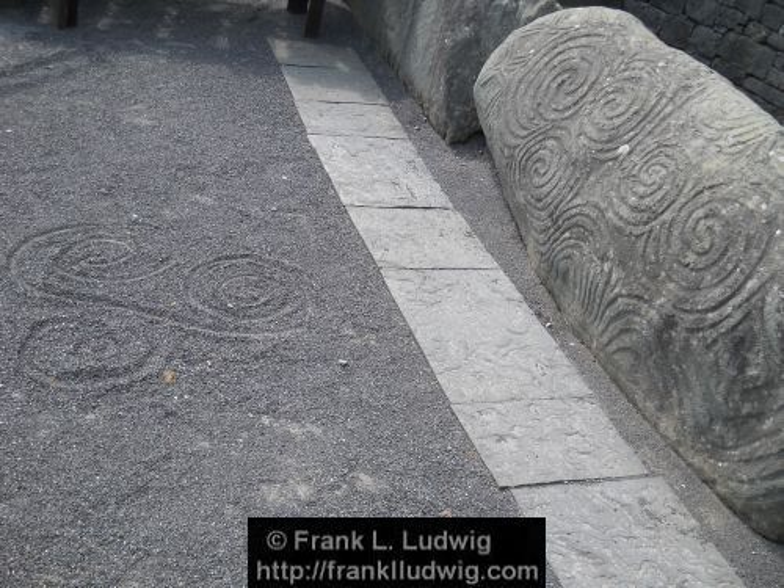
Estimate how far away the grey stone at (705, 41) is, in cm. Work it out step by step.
Edges: (707, 26), (699, 55)
True size ≈ 20.8 cm
Size in pixels = √((707 - 699)² + (55 - 26)²) = 30 px
Focal length ≈ 890 px
Distance = focal length × true size / size in pixels = 890 × 20.8 / 30 = 617.1 cm
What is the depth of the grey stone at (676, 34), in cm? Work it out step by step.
Edges: (656, 30), (688, 41)
True size ≈ 24.8 cm
Size in pixels = √((688 - 656)² + (41 - 30)²) = 34 px
Distance = focal length × true size / size in pixels = 890 × 24.8 / 34 = 649.2 cm
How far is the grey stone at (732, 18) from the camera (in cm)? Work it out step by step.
Edges: (711, 19), (746, 26)
True size ≈ 24.1 cm
Size in pixels = √((746 - 711)² + (26 - 19)²) = 36 px
Distance = focal length × true size / size in pixels = 890 × 24.1 / 36 = 595.8 cm
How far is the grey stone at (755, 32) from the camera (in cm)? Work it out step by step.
Edges: (747, 24), (765, 39)
True size ≈ 15.4 cm
Size in pixels = √((765 - 747)² + (39 - 24)²) = 23 px
Distance = focal length × true size / size in pixels = 890 × 15.4 / 23 = 595.9 cm
